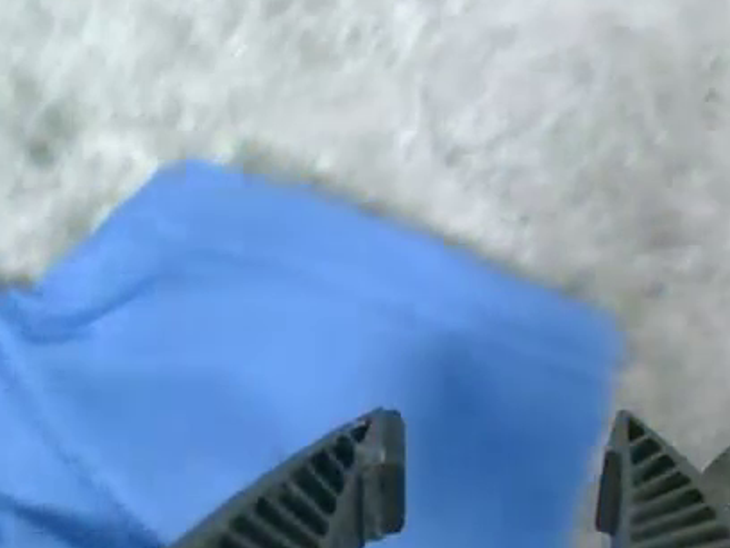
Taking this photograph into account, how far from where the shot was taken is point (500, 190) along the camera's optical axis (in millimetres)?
181

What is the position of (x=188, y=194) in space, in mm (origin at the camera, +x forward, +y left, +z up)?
(167, 35, 16)

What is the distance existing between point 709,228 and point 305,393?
0.344 ft

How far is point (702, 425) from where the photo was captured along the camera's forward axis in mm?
187

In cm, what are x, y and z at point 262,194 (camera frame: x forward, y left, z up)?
(17.0, 2.1, 1.6)

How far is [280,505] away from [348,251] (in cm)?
7.6

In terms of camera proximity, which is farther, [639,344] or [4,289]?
[639,344]

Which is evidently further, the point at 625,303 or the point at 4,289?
the point at 625,303

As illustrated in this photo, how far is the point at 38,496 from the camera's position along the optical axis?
0.524 ft

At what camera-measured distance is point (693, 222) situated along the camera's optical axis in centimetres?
18.9

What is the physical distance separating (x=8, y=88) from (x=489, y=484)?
125mm

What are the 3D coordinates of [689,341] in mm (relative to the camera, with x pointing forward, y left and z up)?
(188, -78, -16)

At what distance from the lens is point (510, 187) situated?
0.594ft

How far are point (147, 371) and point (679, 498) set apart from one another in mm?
105

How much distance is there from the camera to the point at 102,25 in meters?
0.166

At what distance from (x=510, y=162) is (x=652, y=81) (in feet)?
0.137

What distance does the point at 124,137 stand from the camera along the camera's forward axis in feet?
0.545

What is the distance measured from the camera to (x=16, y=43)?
16.3 centimetres

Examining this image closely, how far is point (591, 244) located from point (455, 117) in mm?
43

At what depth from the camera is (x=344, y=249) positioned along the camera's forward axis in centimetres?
17.2

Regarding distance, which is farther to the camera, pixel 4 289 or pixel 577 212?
pixel 577 212
